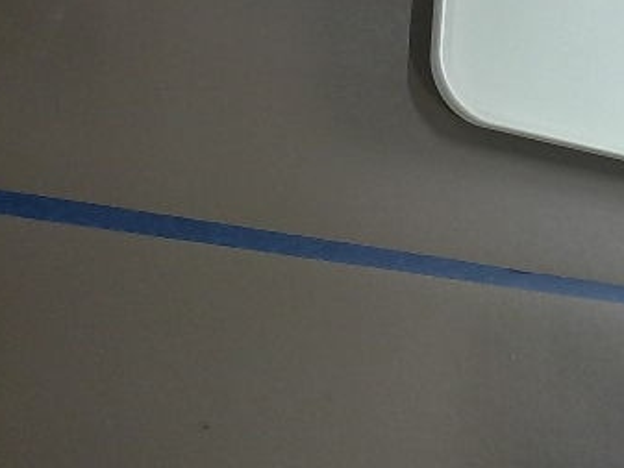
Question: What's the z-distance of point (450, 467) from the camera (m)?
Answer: Approx. 0.411 metres

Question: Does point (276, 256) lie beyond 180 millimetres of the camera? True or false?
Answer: True

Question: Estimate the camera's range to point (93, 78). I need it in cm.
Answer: Approx. 36.9 centimetres

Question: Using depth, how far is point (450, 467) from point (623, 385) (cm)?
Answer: Approx. 11.6 centimetres

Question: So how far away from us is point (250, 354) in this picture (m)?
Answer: Approx. 0.380 metres

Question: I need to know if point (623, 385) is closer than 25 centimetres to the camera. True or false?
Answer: False

